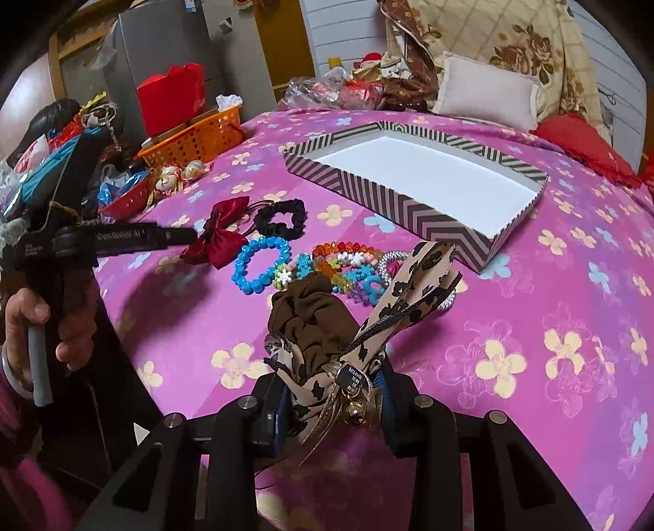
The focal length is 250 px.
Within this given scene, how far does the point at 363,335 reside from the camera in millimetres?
105

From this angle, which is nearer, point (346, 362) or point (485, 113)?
point (346, 362)

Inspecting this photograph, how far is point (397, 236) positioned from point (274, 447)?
0.669ft

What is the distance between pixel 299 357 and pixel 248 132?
2.641ft

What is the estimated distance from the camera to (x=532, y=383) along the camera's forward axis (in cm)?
11.5

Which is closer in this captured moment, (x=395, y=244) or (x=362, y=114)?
(x=395, y=244)

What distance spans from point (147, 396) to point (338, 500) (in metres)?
0.164

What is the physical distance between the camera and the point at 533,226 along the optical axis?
208mm

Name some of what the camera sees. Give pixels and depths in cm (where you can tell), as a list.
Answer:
- leopard-print scrunchie (372, 340): 10.5 cm
- grey cabinet (172, 53)
- box (409, 204): 20.2 cm
- bow (219, 233): 24.9 cm

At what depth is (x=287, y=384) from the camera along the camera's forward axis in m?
0.094

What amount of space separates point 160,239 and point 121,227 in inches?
1.87

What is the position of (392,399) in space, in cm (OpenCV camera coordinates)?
(2.2, 3.8, 8.0)

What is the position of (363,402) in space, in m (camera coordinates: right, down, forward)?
(0.015, 0.047, 0.098)

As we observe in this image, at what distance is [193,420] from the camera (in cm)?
7.1

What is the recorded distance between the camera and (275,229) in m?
0.248

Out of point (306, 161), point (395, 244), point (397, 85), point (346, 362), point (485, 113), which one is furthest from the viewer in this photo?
point (397, 85)

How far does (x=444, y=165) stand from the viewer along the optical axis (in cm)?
31.5

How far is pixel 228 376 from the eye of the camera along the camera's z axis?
15.9 cm
